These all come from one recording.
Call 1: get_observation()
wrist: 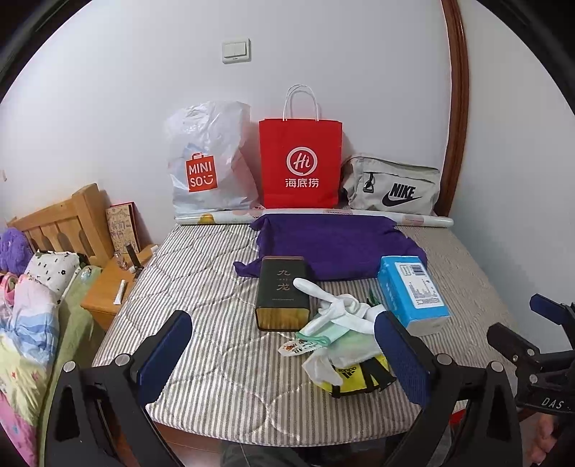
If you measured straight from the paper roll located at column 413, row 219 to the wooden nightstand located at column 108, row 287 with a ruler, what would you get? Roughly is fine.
approximately 108 centimetres
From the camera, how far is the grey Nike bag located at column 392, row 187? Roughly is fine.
approximately 59 centimetres
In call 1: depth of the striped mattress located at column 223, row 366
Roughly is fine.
approximately 29 centimetres
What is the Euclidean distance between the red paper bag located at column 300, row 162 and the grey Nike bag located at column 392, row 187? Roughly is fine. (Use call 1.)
approximately 29 centimetres
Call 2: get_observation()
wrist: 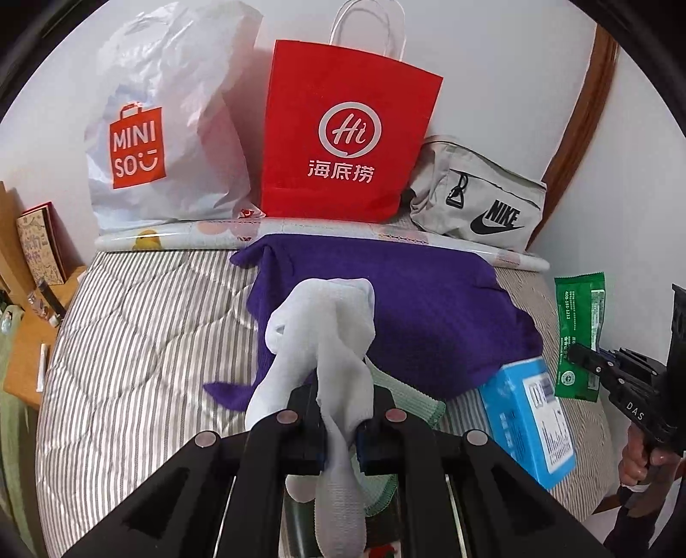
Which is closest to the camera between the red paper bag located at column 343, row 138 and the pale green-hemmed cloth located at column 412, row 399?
the pale green-hemmed cloth
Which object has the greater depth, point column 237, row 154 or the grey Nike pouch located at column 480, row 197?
the grey Nike pouch located at column 480, row 197
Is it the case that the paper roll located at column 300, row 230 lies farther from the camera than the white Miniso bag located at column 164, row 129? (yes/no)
yes
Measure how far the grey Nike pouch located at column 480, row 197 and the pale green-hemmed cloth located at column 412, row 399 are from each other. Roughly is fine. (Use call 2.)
approximately 41 centimetres
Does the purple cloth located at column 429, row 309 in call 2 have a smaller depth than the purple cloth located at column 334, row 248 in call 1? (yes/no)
yes
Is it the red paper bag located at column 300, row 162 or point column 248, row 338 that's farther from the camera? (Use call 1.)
the red paper bag located at column 300, row 162
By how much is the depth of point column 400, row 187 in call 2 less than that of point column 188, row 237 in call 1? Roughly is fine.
17 centimetres
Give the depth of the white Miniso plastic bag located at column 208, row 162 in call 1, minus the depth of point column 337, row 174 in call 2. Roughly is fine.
17 centimetres
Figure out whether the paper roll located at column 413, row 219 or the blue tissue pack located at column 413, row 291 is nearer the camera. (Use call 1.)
the blue tissue pack
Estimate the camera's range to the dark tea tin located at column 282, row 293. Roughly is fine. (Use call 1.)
approximately 33 centimetres
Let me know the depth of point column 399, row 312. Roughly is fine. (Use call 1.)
approximately 32 centimetres
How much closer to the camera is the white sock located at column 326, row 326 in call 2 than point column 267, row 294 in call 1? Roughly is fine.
22 centimetres
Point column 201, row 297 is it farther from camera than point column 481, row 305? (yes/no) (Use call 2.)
no
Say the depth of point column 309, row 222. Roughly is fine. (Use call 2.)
approximately 35 centimetres
